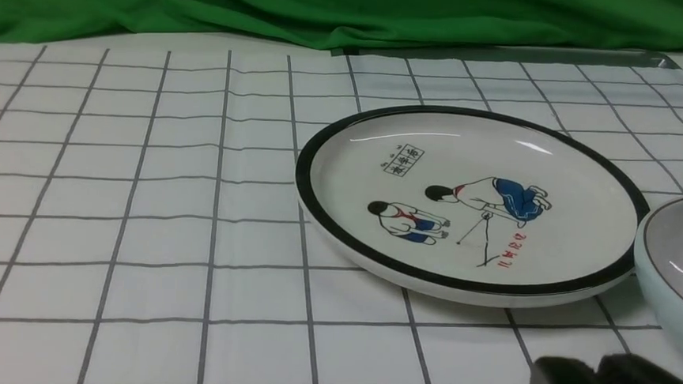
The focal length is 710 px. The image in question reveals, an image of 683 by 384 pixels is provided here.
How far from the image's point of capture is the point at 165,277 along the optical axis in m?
0.335

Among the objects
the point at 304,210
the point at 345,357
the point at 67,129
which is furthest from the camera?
the point at 67,129

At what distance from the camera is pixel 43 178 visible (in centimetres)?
39.9

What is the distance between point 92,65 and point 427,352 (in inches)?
13.74

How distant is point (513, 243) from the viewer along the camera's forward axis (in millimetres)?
373

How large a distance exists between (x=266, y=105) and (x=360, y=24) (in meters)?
0.146

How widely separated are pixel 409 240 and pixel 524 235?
63 mm

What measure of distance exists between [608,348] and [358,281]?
0.117m

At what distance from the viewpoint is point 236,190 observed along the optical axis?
0.403m

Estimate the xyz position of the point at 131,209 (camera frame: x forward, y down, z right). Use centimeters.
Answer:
(38.0, 1.0, -11.3)

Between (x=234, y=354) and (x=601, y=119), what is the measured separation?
34.1 centimetres

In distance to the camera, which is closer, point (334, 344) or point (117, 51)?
point (334, 344)

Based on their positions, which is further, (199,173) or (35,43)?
(35,43)

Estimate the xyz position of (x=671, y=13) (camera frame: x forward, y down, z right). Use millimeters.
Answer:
(636, -153, 283)

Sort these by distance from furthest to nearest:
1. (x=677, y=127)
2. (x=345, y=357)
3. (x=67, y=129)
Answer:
(x=677, y=127) > (x=67, y=129) > (x=345, y=357)

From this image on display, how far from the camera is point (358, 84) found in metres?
0.537

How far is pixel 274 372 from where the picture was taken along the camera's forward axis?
292mm

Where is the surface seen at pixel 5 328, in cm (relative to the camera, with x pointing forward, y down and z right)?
(30.0, 5.9, -14.4)

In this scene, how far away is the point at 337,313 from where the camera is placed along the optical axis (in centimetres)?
32.6

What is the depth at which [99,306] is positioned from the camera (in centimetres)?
31.5

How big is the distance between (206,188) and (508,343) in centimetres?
18.7

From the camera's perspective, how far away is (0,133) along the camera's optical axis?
1.432ft

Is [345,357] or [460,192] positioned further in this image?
[460,192]
